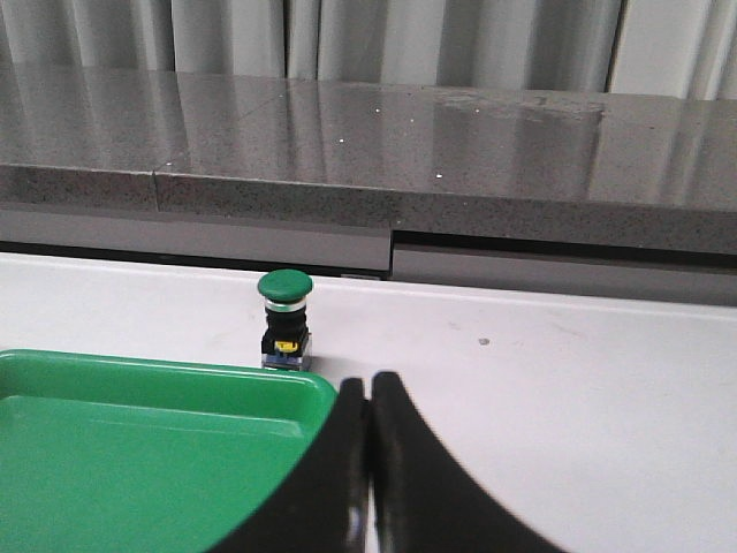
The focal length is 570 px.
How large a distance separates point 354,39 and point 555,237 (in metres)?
0.619

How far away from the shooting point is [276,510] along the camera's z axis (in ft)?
0.228

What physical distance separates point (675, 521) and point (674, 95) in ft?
2.985

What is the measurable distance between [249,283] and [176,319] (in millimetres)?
83

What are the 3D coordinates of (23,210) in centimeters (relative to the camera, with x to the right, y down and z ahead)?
(-33.9, -5.3, 56.9)

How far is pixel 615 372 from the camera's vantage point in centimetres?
43.8

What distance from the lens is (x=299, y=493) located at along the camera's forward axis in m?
0.073

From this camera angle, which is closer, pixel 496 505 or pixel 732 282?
pixel 496 505

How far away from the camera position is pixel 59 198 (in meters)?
0.548

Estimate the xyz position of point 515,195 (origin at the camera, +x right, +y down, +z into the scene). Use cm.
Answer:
(13.4, -6.1, 50.7)

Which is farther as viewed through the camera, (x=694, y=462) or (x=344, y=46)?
(x=344, y=46)

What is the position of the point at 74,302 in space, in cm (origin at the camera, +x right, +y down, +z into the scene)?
(-25.9, 3.5, 50.9)

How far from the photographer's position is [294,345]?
0.394 metres

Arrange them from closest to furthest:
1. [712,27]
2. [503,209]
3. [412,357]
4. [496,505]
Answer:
1. [496,505]
2. [412,357]
3. [503,209]
4. [712,27]

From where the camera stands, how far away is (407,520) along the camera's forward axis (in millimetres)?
67

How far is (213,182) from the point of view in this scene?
52.6 cm

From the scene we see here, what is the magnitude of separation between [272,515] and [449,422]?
13.02 inches

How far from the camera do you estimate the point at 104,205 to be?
21.54 inches

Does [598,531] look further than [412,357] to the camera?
No

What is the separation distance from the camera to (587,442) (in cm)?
36.9

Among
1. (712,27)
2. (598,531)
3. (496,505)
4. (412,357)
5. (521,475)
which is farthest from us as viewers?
(712,27)

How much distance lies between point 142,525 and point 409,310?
0.914 feet

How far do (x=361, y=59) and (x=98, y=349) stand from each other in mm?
715
